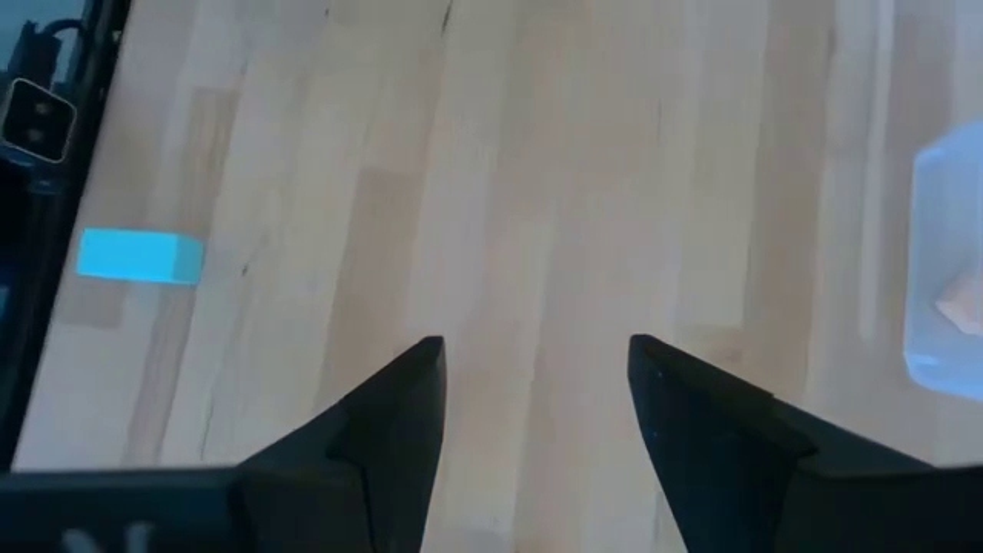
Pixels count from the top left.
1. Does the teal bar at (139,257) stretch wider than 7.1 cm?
no
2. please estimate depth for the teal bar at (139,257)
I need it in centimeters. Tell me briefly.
The camera sees the teal bar at (139,257) at a depth of 31.5 cm.
